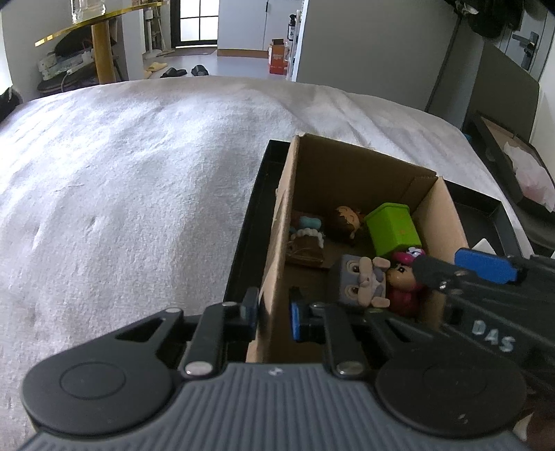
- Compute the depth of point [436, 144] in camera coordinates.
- approximately 48.2 centimetres
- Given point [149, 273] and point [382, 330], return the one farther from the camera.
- point [149, 273]
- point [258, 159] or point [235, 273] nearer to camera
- point [235, 273]
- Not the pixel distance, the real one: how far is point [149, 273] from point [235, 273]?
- approximately 8.9 centimetres
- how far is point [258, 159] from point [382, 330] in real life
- approximately 31.4 centimetres
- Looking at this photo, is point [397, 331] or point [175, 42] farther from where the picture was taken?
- point [175, 42]
